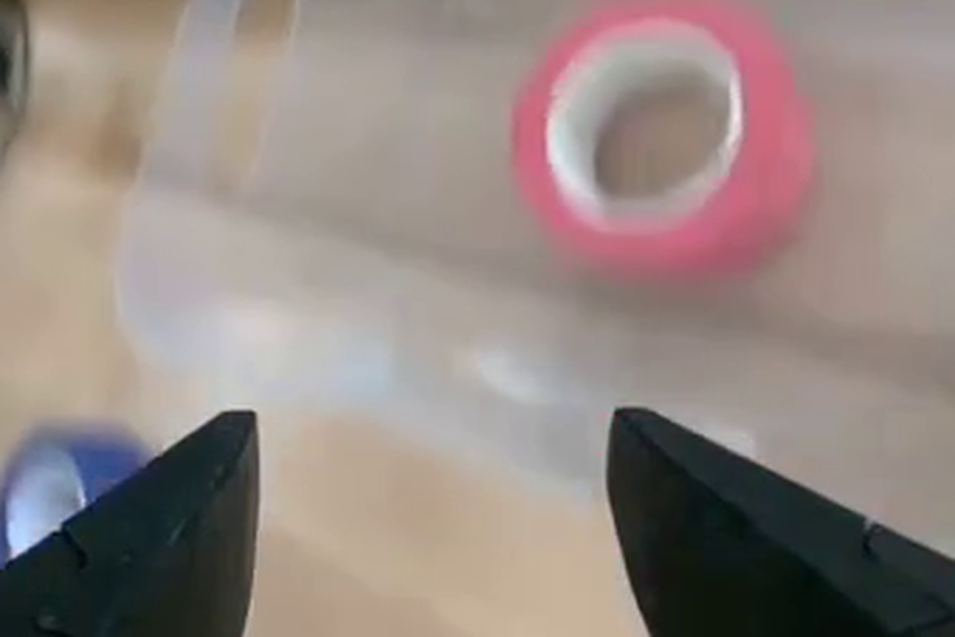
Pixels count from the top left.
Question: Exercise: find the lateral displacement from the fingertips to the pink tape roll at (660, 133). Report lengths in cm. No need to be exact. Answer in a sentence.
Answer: Measured sideways from the fingers, the position of the pink tape roll at (660, 133) is 6 centimeters right.

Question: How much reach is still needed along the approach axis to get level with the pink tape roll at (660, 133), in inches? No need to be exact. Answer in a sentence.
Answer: Moving straight along its axis, the tool tip reaches the level of the pink tape roll at (660, 133) after 4 inches.

